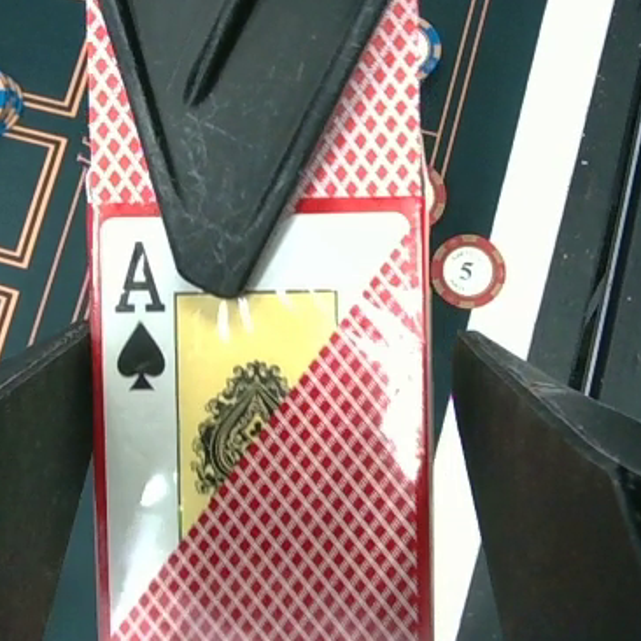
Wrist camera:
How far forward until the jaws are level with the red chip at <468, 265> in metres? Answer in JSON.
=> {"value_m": 0.153}
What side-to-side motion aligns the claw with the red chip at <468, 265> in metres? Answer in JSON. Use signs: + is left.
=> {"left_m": -0.093}
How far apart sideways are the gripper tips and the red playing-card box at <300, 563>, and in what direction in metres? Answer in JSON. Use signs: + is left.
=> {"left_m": -0.006}
